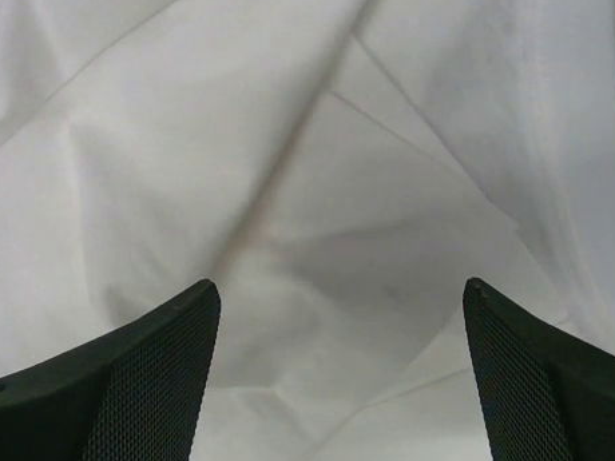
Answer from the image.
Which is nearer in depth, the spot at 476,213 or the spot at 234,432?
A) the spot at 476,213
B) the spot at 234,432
A) the spot at 476,213
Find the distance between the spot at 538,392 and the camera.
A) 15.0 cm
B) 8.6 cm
B) 8.6 cm
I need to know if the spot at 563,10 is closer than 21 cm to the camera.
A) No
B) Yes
B) Yes
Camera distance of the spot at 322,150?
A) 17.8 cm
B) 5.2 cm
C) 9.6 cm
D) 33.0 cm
A) 17.8 cm
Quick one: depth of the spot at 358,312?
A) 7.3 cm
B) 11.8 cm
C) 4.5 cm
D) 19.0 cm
D) 19.0 cm
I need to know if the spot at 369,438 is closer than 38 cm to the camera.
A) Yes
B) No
A) Yes
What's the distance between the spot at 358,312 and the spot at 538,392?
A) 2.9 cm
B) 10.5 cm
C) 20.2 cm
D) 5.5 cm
B) 10.5 cm
